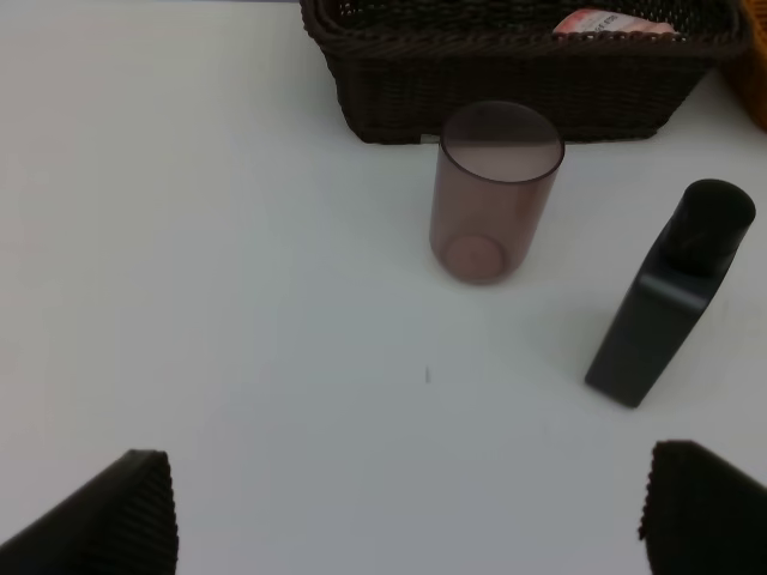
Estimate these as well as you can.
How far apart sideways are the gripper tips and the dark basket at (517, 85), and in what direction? 8.2 cm to the right
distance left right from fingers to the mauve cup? 5.3 cm to the right
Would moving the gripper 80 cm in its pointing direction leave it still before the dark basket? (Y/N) N
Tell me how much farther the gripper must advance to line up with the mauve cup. 27.0 cm
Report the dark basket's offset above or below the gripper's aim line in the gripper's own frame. 1.2 cm up
